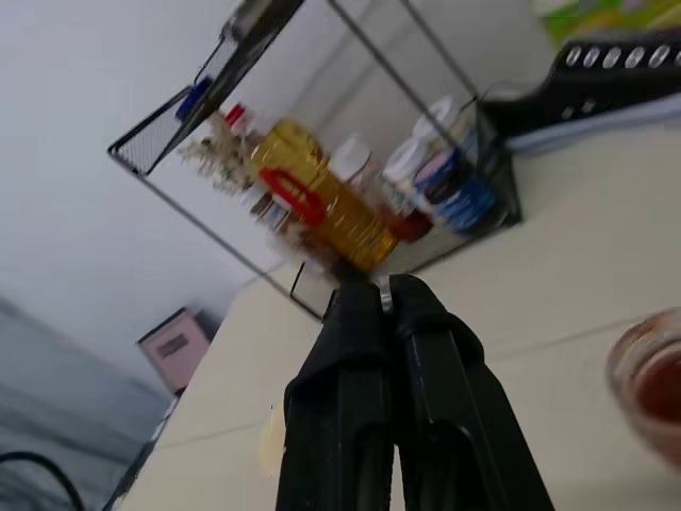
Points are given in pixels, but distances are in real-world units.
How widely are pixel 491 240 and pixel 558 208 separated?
6.9cm

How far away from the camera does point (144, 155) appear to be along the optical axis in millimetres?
444

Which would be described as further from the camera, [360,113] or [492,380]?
[360,113]

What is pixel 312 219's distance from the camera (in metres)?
0.539

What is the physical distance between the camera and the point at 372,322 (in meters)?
0.073

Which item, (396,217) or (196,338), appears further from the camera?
(196,338)

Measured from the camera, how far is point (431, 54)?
54.6cm

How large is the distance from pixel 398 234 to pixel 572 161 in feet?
0.694

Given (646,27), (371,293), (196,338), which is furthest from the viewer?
(196,338)

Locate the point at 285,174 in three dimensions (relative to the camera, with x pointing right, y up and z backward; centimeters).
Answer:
(-6.1, 10.1, -51.9)

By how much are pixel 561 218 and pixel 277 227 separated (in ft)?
1.039

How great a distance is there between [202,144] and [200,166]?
0.040 m

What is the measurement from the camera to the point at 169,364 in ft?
3.960

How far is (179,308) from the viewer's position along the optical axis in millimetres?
1101

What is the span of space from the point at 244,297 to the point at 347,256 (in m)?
0.440

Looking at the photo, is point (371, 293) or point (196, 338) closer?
point (371, 293)

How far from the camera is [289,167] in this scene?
520 mm

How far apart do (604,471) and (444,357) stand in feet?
0.751

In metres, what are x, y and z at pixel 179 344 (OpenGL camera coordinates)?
(-0.428, -0.243, -1.149)

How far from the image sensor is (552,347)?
298 millimetres

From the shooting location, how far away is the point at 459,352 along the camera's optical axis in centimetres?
6.8

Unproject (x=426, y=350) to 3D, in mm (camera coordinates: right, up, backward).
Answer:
(14, -15, -67)

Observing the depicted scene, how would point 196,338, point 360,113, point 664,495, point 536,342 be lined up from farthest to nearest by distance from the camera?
1. point 196,338
2. point 360,113
3. point 536,342
4. point 664,495
